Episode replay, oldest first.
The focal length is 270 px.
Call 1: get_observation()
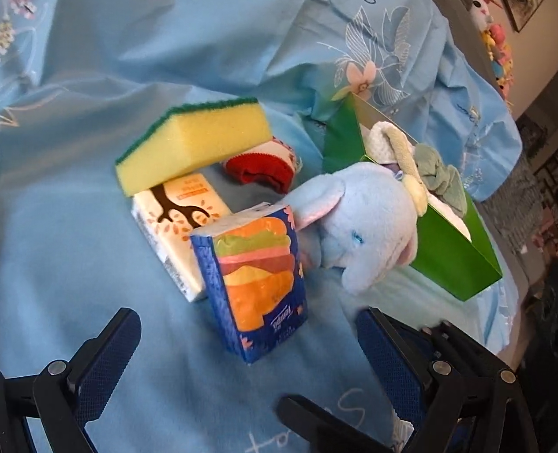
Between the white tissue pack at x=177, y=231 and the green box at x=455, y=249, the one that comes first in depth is the white tissue pack.
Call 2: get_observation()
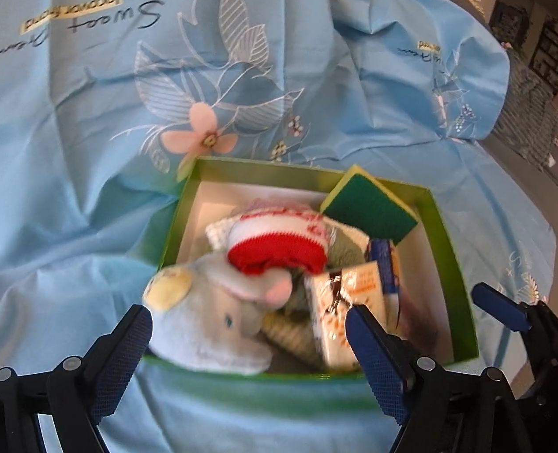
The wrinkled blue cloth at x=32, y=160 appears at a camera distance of 16.4 cm.
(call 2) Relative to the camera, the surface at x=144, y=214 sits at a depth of 28.1 cm.
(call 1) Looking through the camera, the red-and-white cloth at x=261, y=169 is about 22.1 cm away.
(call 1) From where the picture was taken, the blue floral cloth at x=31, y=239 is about 11.3 cm away.
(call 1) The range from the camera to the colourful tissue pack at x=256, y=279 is 12.5 cm.
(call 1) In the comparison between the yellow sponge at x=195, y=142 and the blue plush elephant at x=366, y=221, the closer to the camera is the yellow sponge.
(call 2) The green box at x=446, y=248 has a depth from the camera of 24.7 cm.
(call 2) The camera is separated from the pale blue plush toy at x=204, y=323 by 13.3 cm.
